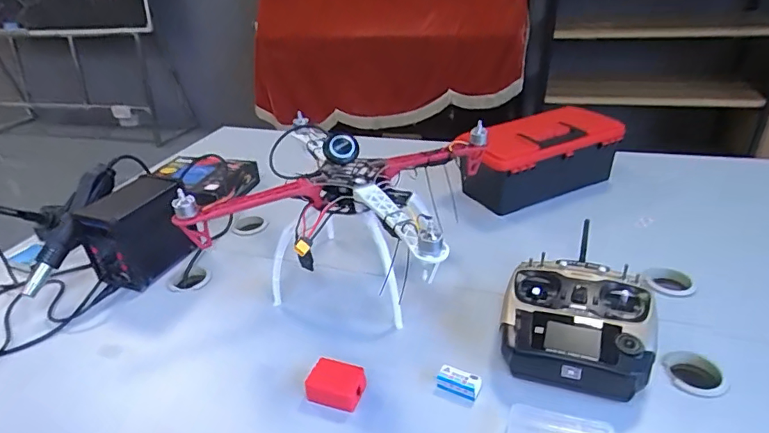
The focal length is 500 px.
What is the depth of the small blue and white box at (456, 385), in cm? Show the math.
Edge pixels: (437, 374), (480, 390)
Real span ≈ 5.6 cm
Span in the image = sqrt((480 - 437)^2 + (390 - 374)^2) = 46 px
Depth = focal length * real span / span in the image = 500 * 5.6 / 46 = 60.9 cm
